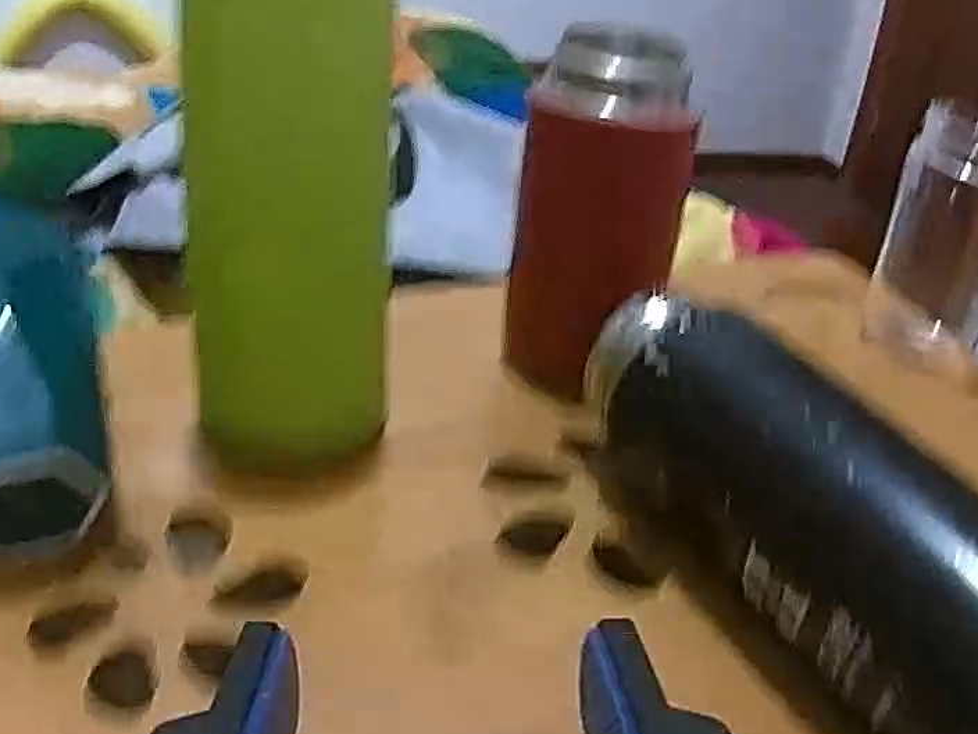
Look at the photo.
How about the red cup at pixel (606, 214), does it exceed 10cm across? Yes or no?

No

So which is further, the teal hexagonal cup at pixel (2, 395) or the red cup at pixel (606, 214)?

red cup

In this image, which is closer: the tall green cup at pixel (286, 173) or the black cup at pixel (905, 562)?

black cup

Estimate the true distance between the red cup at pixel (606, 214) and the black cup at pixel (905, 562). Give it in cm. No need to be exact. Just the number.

15

